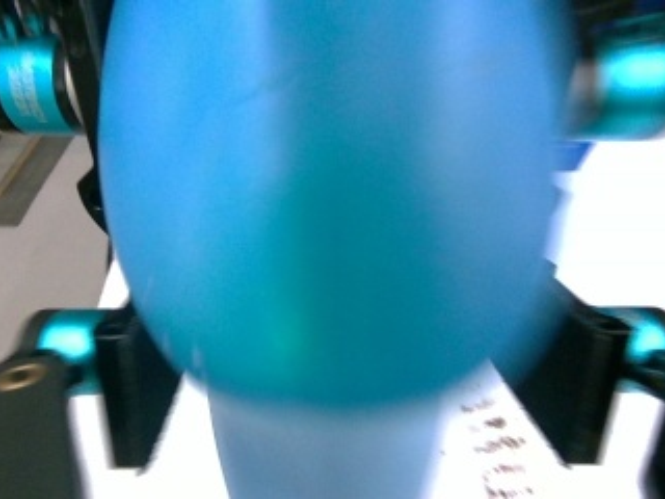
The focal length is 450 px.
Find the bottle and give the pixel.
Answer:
(327, 208)

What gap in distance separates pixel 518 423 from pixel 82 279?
1.087m

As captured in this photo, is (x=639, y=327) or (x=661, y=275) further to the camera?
(x=661, y=275)

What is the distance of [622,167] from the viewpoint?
1.412 ft

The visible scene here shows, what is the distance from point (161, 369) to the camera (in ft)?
0.243

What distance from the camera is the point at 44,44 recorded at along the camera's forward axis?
0.235 ft

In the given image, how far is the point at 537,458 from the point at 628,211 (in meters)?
0.239

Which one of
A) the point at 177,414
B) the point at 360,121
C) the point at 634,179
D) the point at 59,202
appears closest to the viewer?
the point at 360,121

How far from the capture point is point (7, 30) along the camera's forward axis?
0.234ft

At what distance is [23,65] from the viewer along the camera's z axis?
0.237 ft

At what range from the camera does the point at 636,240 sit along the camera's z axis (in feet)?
1.195

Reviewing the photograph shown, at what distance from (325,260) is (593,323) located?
0.151 ft

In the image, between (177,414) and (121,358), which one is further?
(177,414)

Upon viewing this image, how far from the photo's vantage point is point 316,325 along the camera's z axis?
52 mm

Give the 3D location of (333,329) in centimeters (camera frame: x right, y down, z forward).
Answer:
(0.0, 0.9, 5.3)

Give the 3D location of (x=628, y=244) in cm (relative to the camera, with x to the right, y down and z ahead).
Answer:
(22.1, -0.4, 36.1)

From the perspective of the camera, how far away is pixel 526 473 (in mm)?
240

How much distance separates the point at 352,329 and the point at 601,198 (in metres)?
0.412
